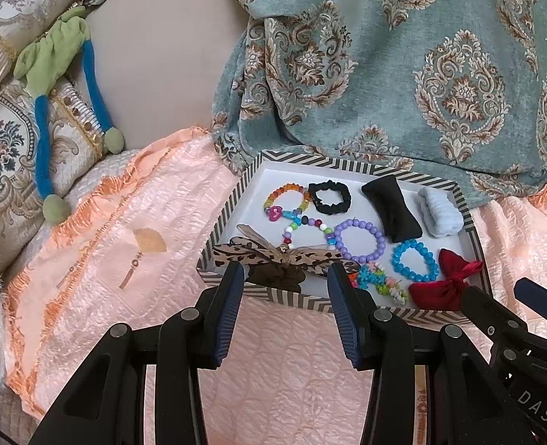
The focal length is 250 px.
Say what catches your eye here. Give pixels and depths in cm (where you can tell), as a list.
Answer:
- leopard bow [278, 259]: 24.1 cm
- red bow [446, 282]: 22.1 cm
- striped-rim tray [224, 226]: 29.9 cm
- rainbow bracelet [286, 197]
- purple bead bracelet [360, 241]
- blue bead bracelet [414, 261]

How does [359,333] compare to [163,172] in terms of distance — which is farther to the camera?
[163,172]

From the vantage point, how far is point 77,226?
1.089 feet

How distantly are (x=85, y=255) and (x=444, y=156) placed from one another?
62.2cm

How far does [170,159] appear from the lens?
44.0 centimetres

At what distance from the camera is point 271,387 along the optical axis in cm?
18.4

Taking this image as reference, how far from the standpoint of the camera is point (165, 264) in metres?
0.293

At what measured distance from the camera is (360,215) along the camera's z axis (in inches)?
12.76

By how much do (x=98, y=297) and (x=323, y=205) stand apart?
13.02 inches

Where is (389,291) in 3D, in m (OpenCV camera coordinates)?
(0.124, 0.076, 0.238)

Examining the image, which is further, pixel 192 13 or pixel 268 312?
pixel 192 13

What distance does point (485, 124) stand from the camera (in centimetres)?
30.5

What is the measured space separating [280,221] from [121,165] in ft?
1.490

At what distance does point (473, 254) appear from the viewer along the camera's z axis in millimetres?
240

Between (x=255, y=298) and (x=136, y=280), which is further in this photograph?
(x=136, y=280)

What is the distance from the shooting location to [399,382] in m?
0.048

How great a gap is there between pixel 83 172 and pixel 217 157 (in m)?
0.397

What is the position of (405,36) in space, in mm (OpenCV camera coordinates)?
(229, -325, 292)
